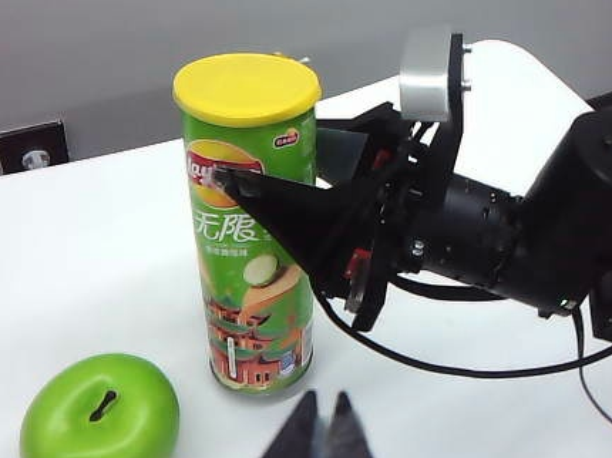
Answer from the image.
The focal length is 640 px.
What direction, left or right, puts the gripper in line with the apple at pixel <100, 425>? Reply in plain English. With the gripper as reference, the apple at pixel <100, 425> sits to the left.
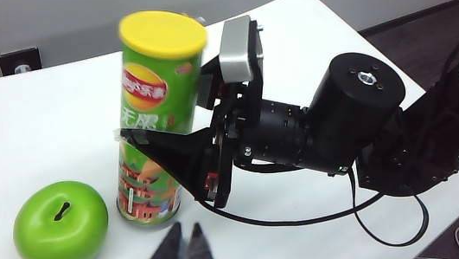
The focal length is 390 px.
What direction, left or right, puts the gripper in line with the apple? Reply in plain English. With the gripper as reference, the apple sits to the left.
